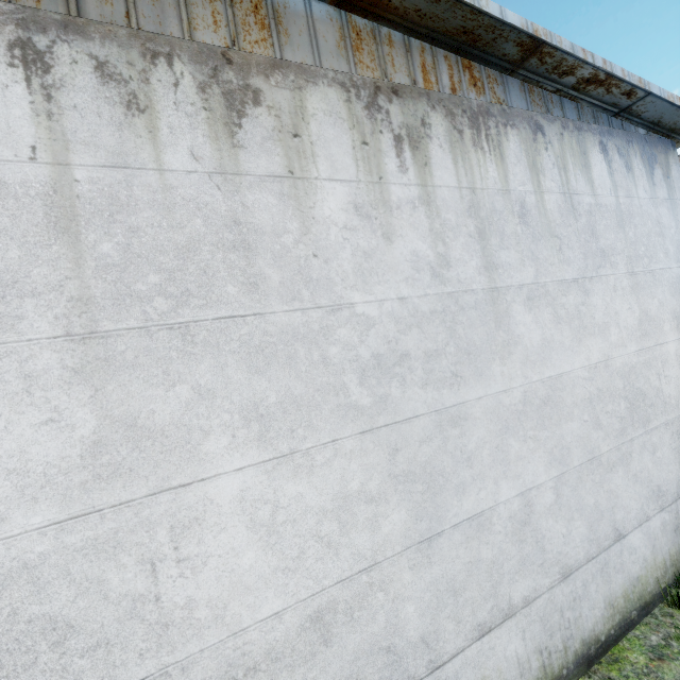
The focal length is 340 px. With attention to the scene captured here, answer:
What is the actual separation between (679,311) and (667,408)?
6.50 ft

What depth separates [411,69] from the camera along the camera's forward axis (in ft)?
14.4

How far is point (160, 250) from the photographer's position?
2969mm

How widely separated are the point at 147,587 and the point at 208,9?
17.3 ft

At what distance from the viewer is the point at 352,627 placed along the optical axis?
10.9 ft

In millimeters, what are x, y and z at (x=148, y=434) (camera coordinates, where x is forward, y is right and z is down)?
(2793, -1575, 772)

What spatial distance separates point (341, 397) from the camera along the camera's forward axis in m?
3.53

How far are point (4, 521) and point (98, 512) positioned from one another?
55cm

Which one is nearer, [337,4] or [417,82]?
[337,4]

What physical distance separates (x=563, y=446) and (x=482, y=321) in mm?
2235

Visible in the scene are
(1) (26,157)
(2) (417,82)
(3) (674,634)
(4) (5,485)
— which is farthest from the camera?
(3) (674,634)

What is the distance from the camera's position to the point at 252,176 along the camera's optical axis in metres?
3.37

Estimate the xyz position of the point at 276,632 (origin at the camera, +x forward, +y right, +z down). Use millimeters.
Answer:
(3043, -566, 2620)

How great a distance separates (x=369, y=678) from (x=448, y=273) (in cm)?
441

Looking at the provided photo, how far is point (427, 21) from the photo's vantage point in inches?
167

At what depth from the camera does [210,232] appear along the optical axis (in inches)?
124

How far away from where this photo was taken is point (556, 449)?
4.77m

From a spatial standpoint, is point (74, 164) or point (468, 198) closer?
point (74, 164)

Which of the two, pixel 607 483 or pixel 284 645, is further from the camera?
pixel 607 483

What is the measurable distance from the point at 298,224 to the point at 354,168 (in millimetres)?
1029

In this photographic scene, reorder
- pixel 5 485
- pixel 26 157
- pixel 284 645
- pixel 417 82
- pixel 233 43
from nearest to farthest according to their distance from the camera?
pixel 5 485 < pixel 26 157 < pixel 284 645 < pixel 233 43 < pixel 417 82

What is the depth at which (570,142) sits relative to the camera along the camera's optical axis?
223 inches

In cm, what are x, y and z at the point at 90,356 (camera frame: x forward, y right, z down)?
(269, -197, 13)
